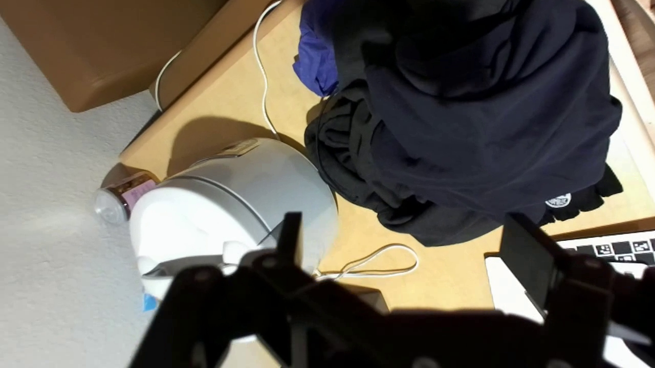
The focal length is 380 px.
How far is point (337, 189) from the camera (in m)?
0.566
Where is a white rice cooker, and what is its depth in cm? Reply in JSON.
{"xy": [215, 208], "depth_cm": 46.1}
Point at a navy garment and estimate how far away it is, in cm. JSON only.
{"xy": [494, 105], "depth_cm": 31.8}
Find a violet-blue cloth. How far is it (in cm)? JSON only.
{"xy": [314, 67], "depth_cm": 54.0}
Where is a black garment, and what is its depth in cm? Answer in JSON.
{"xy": [440, 225], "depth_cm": 46.0}
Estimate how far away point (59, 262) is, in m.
0.718
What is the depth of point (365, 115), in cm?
42.8
